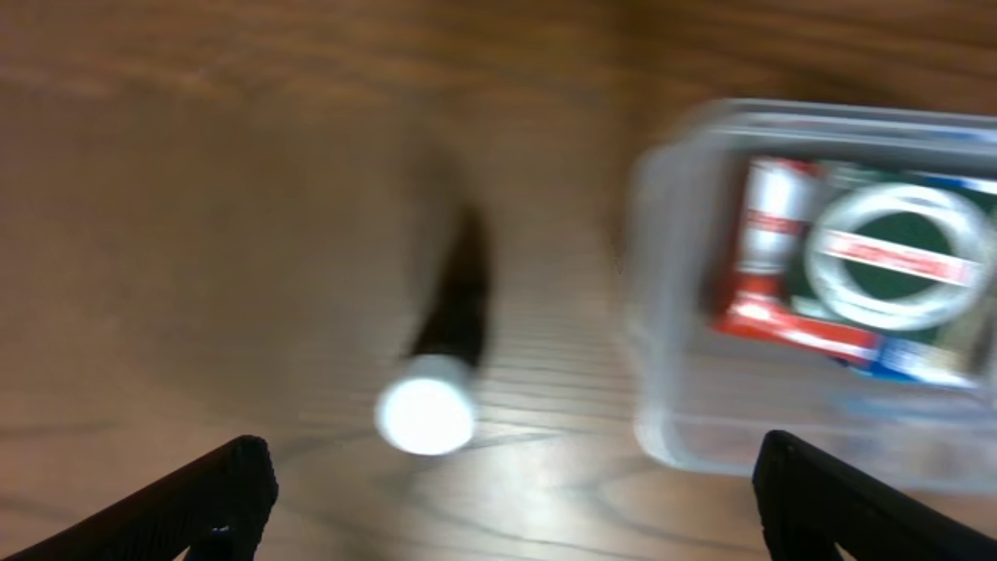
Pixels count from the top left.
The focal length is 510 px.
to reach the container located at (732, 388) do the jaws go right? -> yes
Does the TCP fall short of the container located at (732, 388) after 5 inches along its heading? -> yes
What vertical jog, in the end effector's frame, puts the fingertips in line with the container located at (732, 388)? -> down by 4.2 inches
